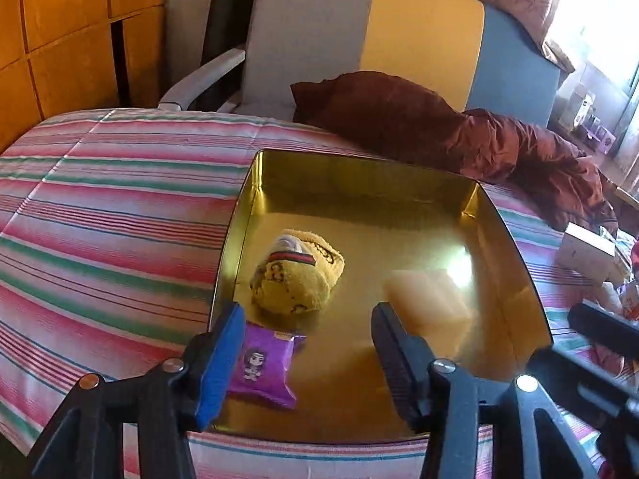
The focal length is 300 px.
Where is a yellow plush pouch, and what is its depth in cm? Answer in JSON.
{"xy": [298, 273], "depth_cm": 21.9}
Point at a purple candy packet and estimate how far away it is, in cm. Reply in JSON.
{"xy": [264, 364], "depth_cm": 18.0}
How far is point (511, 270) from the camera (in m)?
0.255
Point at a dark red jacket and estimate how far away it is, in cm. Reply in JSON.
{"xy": [459, 128], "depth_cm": 34.6}
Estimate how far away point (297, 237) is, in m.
0.248
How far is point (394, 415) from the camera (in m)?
0.188
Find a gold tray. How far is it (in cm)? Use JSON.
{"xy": [498, 225], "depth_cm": 28.6}
